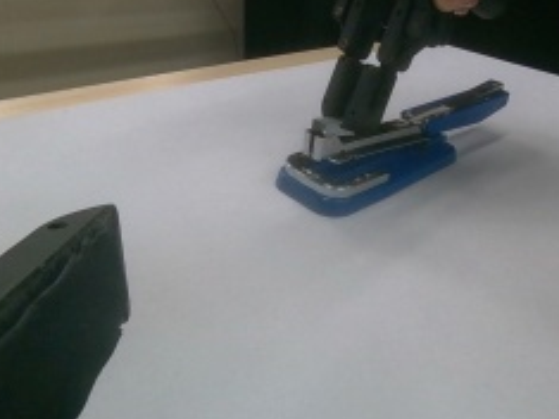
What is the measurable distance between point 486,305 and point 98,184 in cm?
22.4

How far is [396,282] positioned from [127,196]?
0.523ft

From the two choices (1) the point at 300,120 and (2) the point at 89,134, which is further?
(1) the point at 300,120

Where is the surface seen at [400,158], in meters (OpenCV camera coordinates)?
(0.080, -0.034, 0.335)

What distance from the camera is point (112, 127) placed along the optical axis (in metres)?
0.38

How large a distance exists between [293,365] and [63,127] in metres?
0.26

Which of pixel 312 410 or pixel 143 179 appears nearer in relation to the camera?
pixel 312 410

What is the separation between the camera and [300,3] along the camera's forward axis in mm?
1163

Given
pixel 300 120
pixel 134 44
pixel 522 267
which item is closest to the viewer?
pixel 522 267

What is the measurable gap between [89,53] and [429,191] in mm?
1287

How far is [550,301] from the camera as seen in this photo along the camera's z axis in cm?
24.0

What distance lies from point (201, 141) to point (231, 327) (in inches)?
7.28

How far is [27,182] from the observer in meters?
0.31

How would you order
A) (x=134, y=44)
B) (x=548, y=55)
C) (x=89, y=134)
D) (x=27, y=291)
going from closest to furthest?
(x=27, y=291), (x=89, y=134), (x=548, y=55), (x=134, y=44)

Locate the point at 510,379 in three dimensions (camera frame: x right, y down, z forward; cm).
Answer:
(9.1, 6.7, 19.9)

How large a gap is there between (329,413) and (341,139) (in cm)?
16.6

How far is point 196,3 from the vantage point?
1.50 metres

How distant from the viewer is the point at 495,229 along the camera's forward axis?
293mm

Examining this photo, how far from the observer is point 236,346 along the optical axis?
209 millimetres

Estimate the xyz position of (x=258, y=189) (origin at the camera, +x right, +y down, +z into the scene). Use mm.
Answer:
(-13, -13, 317)

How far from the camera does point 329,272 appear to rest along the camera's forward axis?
25.3 cm

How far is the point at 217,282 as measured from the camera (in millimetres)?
242

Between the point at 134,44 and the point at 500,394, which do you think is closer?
the point at 500,394
